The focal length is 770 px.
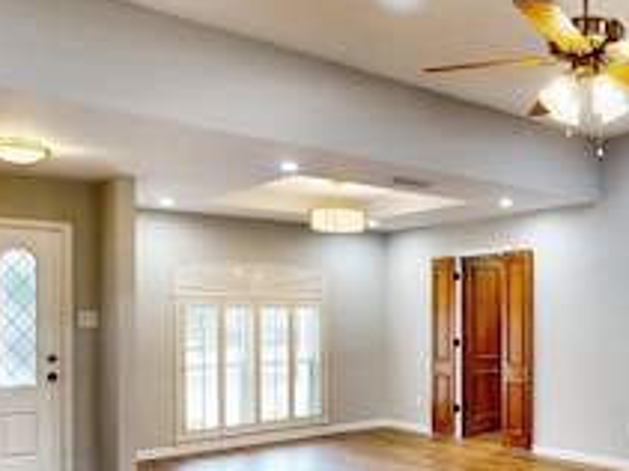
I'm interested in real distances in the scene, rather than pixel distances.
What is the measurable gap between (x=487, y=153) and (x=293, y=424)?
178 inches

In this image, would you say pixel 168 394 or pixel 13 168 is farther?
pixel 168 394

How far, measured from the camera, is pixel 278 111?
16.3 feet

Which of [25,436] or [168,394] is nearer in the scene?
[25,436]

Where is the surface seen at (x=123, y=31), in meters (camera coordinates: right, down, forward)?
(-0.86, -1.01, 4.57)

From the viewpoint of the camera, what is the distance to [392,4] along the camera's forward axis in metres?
4.16

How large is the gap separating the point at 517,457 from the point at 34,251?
174 inches

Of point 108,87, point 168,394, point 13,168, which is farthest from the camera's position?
point 168,394

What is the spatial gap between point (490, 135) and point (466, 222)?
2.79 meters

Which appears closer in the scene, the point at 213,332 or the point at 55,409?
the point at 55,409

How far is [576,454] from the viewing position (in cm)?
678

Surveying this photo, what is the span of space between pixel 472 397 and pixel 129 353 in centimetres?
383

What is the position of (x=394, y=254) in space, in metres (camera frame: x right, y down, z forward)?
(1.07, 0.25, 9.85)

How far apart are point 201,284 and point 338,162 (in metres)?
3.70

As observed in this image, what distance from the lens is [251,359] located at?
897 centimetres

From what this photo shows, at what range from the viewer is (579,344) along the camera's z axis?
22.4ft

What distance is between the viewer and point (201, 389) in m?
8.65

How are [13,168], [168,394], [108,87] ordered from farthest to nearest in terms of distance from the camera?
[168,394] > [13,168] > [108,87]

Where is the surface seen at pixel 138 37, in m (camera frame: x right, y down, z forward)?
(-0.80, -1.00, 4.60)

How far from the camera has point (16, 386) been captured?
676 centimetres

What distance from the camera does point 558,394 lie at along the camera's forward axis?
23.1ft

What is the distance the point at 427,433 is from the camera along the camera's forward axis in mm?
8905

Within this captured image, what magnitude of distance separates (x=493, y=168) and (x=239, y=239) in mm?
3791
